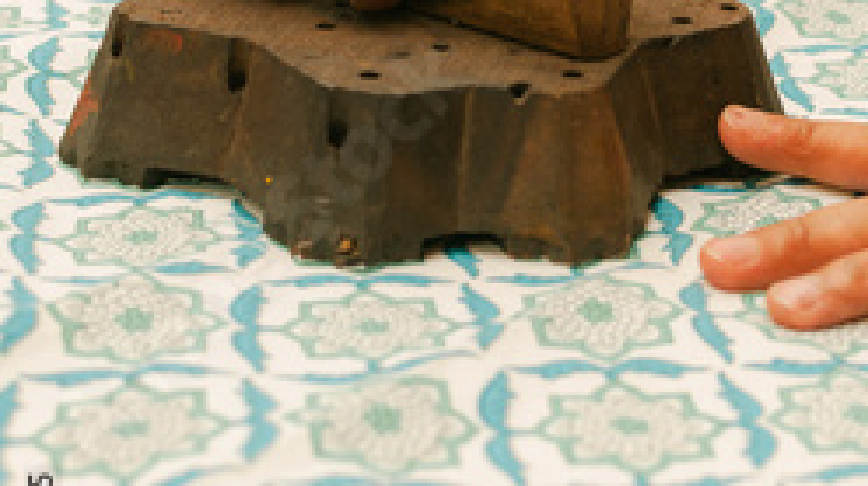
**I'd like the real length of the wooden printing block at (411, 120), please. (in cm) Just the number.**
16.6

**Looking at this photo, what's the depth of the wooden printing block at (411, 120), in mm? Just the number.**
645

